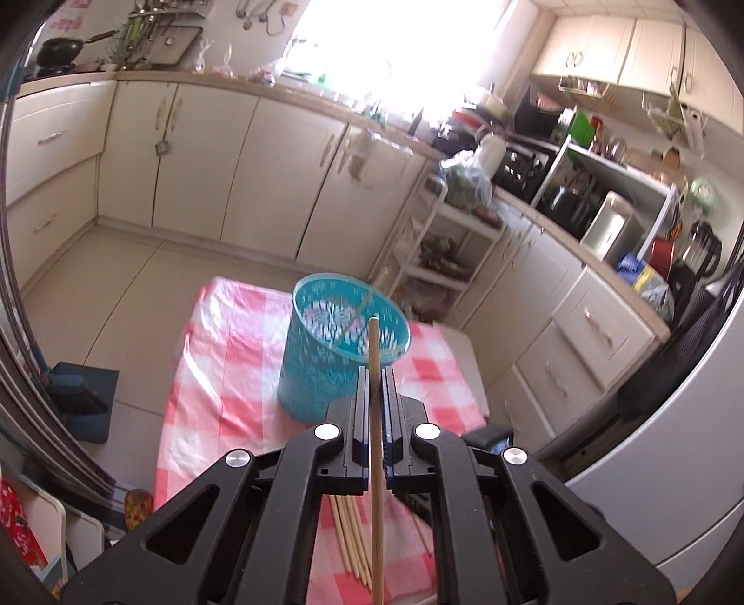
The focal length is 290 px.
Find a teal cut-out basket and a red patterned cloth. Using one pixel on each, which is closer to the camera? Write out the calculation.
Teal cut-out basket: pixel (324, 352), depth ≈ 25.7 cm
Red patterned cloth: pixel (223, 404), depth ≈ 30.5 cm
Depths: 25.7 < 30.5
Closer to the camera: teal cut-out basket
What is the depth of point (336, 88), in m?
1.299
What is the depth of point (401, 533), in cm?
25.7
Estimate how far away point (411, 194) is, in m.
1.189
